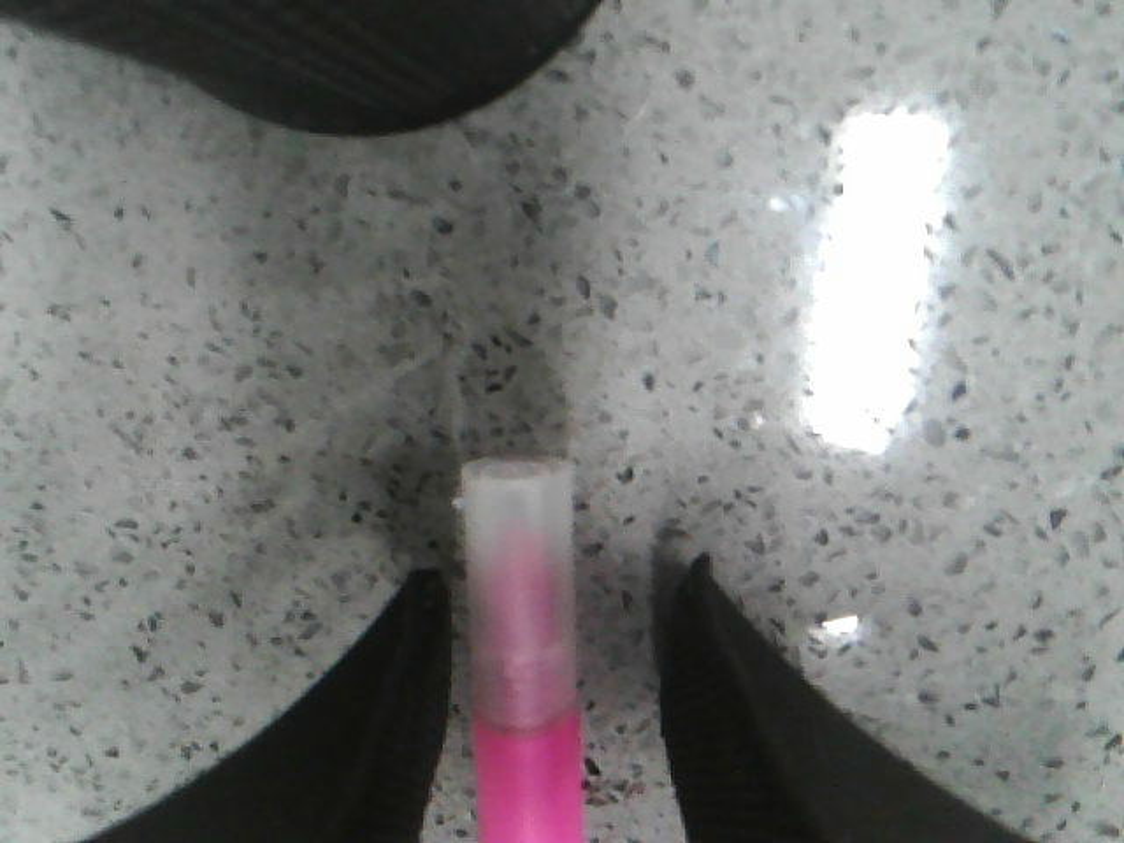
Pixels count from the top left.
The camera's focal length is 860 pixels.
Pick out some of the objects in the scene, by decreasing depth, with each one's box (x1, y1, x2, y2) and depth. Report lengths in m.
- pink marker: [462, 458, 583, 843], 0.113 m
- black cylindrical object: [0, 0, 597, 133], 0.087 m

